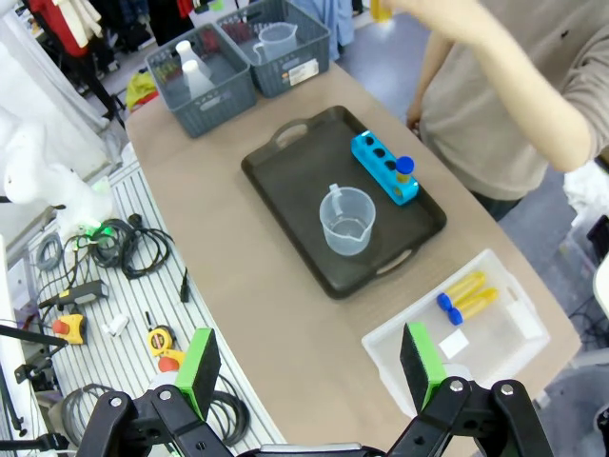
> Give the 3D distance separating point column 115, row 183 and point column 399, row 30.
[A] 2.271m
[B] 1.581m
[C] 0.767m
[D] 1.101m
A
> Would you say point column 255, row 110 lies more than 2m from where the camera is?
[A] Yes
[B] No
B
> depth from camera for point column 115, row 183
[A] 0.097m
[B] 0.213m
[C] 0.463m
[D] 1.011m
D
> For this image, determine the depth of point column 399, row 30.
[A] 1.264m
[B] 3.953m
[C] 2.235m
C
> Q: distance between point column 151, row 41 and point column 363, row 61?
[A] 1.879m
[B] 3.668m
A
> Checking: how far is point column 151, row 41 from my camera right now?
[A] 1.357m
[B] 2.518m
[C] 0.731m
B
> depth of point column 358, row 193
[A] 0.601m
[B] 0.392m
A
